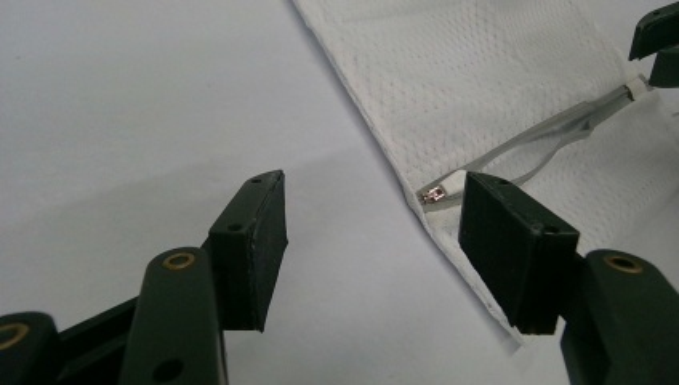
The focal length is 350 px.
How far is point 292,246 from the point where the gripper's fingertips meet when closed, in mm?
48

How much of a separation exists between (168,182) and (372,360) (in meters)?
0.107

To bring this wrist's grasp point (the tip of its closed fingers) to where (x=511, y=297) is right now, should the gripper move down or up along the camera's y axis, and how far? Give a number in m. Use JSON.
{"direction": "down", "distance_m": 0.023}

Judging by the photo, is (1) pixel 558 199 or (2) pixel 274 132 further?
(1) pixel 558 199

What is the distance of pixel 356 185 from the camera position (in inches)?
6.48

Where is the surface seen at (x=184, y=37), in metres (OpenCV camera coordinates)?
(-0.073, -0.073, 0.162)

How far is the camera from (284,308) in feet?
0.439

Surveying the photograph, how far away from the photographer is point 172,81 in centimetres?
15.2

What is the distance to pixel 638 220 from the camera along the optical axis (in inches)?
8.95

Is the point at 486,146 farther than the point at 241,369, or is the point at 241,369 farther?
the point at 486,146

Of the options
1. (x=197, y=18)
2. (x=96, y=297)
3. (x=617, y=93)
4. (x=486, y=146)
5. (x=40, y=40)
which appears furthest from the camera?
(x=617, y=93)

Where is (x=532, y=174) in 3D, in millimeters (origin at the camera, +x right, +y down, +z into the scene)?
(116, -11, 208)

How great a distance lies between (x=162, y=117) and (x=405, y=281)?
126 mm

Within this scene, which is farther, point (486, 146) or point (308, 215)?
point (486, 146)

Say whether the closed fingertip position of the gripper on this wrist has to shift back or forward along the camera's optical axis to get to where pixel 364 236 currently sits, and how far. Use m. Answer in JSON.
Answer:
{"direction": "forward", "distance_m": 0.045}

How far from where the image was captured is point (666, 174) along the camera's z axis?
0.257m

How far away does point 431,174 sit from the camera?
0.180m

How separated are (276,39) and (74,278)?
13.7cm

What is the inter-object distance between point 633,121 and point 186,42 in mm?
319

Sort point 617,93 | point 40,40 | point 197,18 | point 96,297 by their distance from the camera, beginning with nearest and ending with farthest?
point 96,297
point 40,40
point 197,18
point 617,93

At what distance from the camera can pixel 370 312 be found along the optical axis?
144 millimetres

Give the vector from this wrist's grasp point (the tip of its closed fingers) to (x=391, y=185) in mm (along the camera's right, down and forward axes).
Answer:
(16, -6, 60)

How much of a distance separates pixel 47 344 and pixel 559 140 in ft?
0.869

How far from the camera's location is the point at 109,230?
124mm

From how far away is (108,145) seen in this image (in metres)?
0.134

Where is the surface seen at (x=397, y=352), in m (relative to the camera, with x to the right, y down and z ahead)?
(0.024, 0.065, 0.142)

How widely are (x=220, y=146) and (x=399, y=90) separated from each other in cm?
10.2
